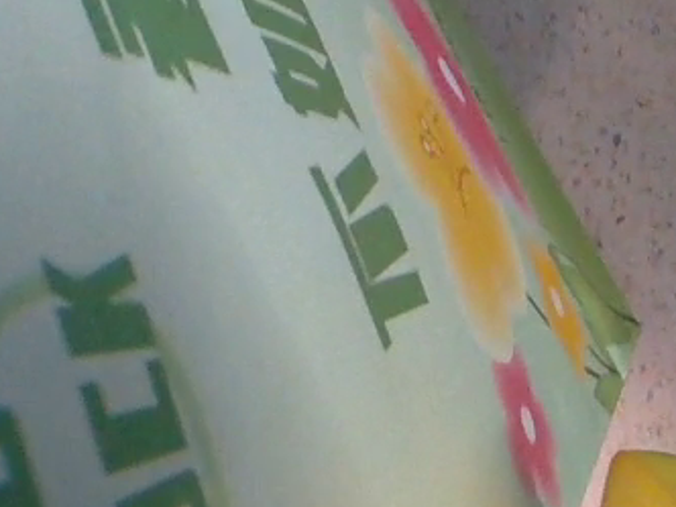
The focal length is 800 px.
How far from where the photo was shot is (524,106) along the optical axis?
0.302 meters

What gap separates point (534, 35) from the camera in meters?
0.304

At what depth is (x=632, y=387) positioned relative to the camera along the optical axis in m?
0.290

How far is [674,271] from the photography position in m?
0.293

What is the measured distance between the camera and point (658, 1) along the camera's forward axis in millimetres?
302

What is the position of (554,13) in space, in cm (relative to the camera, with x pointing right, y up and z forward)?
(8.3, 9.2, 30.5)

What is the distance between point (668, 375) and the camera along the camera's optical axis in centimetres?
29.0

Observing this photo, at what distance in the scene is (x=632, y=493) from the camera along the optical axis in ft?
0.294

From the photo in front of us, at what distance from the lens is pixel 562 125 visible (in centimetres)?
30.1

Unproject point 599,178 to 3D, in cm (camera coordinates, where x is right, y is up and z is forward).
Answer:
(9.6, 2.8, 29.8)

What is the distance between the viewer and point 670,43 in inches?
11.82
